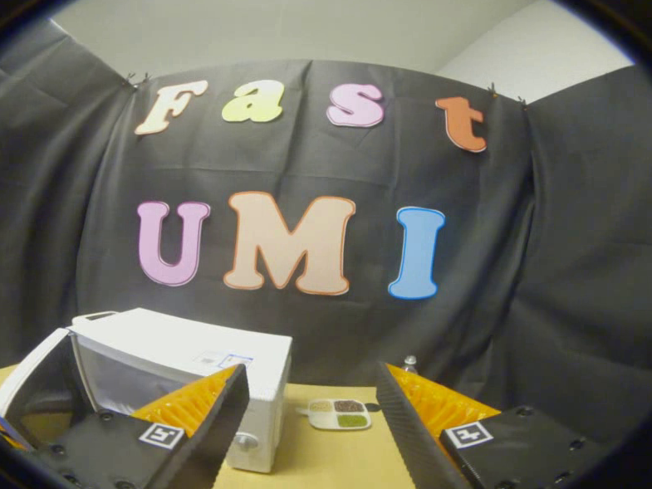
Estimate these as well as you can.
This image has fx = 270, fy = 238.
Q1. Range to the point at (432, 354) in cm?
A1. It's 77.8 centimetres away.

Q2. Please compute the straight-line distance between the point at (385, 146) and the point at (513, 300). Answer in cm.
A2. Close to 77.0 centimetres.

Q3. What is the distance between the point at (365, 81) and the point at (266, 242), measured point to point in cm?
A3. I get 81.1 centimetres.

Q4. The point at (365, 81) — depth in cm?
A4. Its depth is about 87.1 centimetres.

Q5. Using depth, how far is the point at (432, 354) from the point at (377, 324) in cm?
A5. Just about 24.2 centimetres.

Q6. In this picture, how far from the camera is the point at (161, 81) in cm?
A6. Roughly 87.6 centimetres.

